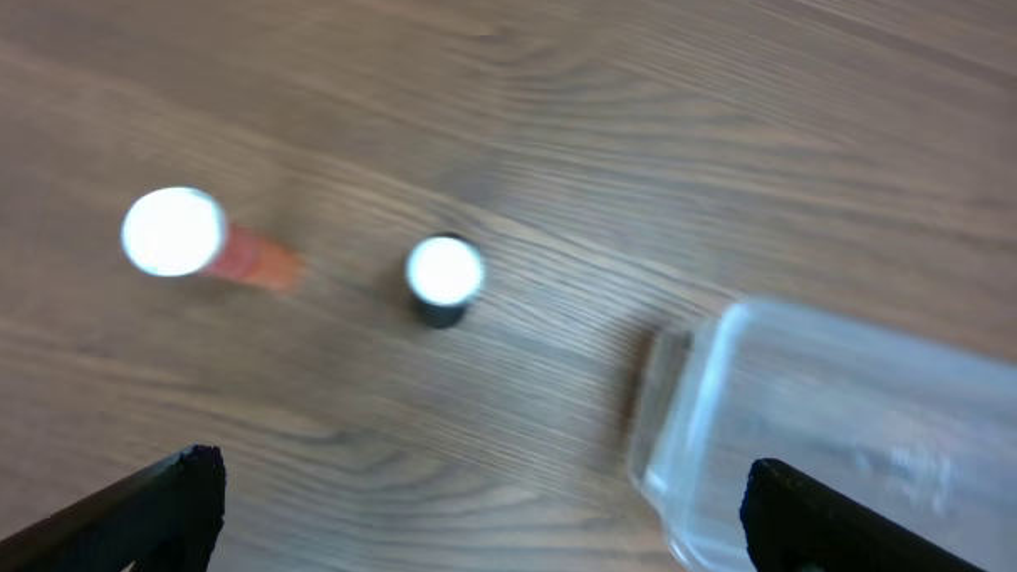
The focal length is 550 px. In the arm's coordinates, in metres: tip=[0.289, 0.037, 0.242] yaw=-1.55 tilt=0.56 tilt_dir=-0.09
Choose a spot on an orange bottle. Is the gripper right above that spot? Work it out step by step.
Orange bottle: pixel (220, 252)
Going straight down, the gripper lands at: (452, 377)
Gap right in the picture: about -0.096 m
Gap up in the picture: about 0.057 m
Picture right, in the arm's axes = (cos(yaw), sin(yaw)) = (cos(-1.55), sin(-1.55)) = (0.021, -1.000)
Picture up, in the arm's axes = (-sin(yaw), cos(yaw)) = (1.000, 0.021)
Move = gap right * picture right + gap up * picture up = -0.096 * (0.021, -1.000) + 0.057 * (1.000, 0.021) = (0.055, 0.097) m
New position = tip + move = (0.289, 0.037) + (0.055, 0.097) = (0.344, 0.134) m
Length of the move = sqrt(0.055^2 + 0.097^2) = 0.112 m
Lined up (within 0.02 m)? 0.112 >= 0.02, so no
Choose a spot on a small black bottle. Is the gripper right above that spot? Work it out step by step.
Small black bottle: pixel (443, 280)
Going straight down, the gripper lands at: (452, 377)
Gap right in the picture: about -0.007 m
Gap up in the picture: about 0.049 m
Picture right, in the arm's axes = (cos(yaw), sin(yaw)) = (cos(-1.55), sin(-1.55)) = (0.021, -1.000)
Picture up, in the arm's axes = (-sin(yaw), cos(yaw)) = (1.000, 0.021)
Move = gap right * picture right + gap up * picture up = -0.007 * (0.021, -1.000) + 0.049 * (1.000, 0.021) = (0.049, 0.008) m
New position = tip + move = (0.289, 0.037) + (0.049, 0.008) = (0.338, 0.045) m
Length of the move = sqrt(0.049^2 + 0.008^2) = 0.050 m
Lined up (within 0.02 m)? 0.050 >= 0.02, so no
